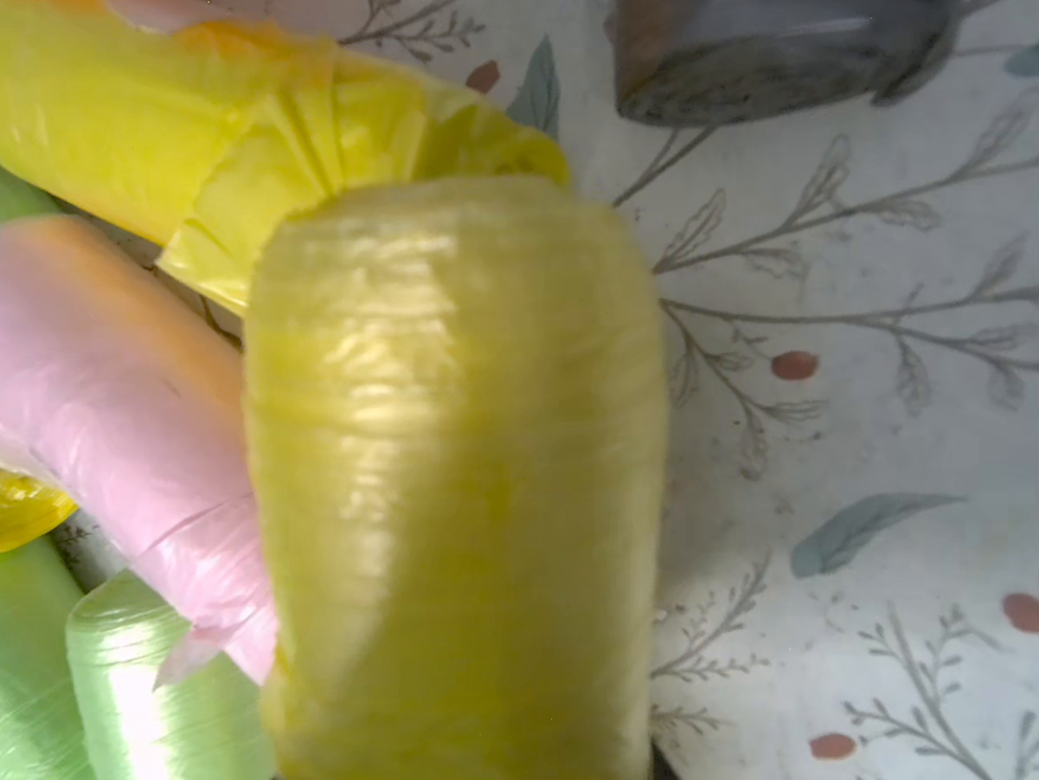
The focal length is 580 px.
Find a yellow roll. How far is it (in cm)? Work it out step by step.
Pixel: (183, 120)
Edge pixels: (192, 287), (282, 30)
Span in the image = sqrt((282 - 192)^2 + (287 - 30)^2) = 272 px
Real span: about 4.8 cm
Depth = focal length * real span / span in the image = 580 * 4.8 / 272 = 10.2 cm
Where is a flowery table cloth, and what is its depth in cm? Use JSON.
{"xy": [997, 676], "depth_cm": 11.3}
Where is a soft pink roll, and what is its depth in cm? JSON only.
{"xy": [86, 383], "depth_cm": 13.0}
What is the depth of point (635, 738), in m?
0.07
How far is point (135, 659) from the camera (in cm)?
14.6
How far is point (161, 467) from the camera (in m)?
0.12
